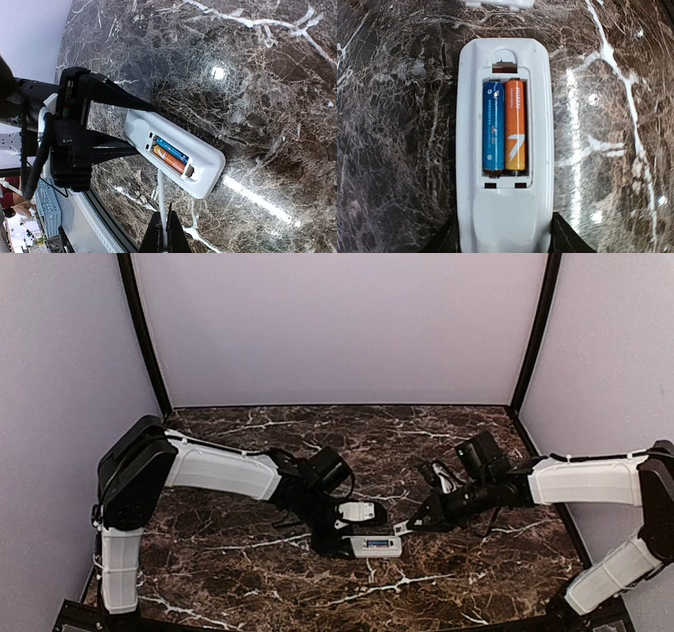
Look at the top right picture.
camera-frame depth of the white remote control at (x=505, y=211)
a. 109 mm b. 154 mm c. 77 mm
c. 77 mm

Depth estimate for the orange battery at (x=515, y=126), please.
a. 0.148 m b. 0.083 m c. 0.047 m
b. 0.083 m

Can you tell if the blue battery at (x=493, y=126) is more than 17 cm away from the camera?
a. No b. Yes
a. No

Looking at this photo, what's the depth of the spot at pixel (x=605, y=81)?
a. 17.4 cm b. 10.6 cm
b. 10.6 cm

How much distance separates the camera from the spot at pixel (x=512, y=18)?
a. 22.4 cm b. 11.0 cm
b. 11.0 cm

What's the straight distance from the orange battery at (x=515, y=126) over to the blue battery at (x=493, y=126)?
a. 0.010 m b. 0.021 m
a. 0.010 m

